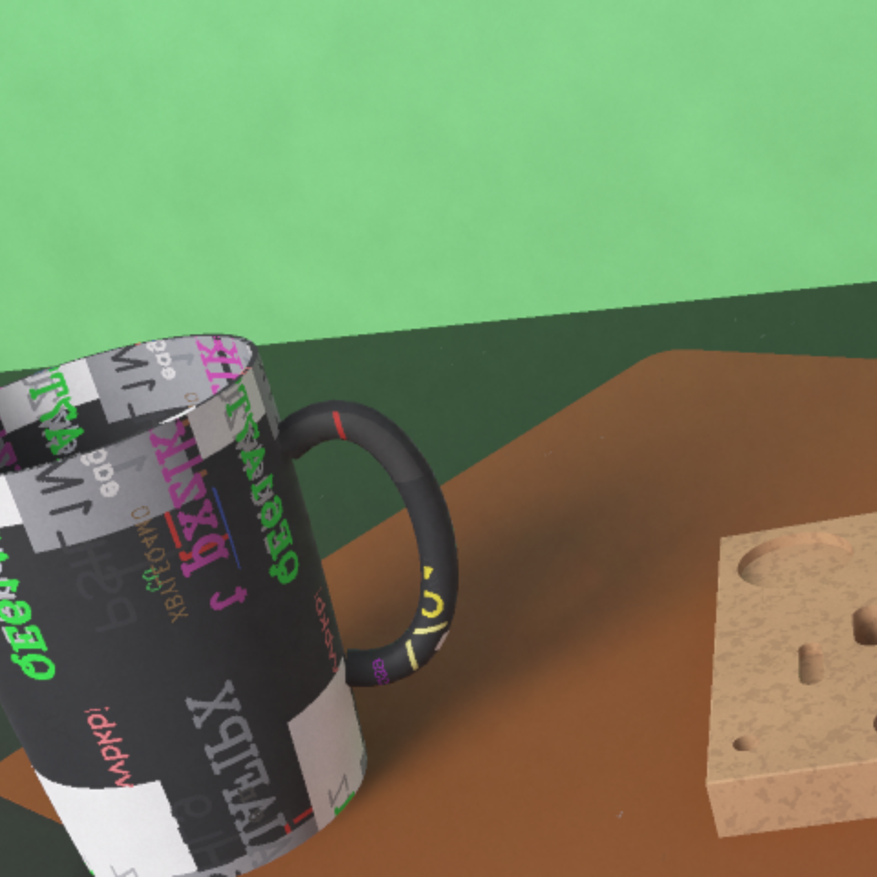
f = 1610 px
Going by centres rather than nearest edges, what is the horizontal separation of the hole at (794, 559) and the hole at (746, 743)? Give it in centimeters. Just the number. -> 9
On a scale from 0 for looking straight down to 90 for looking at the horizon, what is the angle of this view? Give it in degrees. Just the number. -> 71
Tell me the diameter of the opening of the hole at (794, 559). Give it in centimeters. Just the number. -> 3
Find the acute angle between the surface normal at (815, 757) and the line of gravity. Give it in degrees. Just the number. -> 1
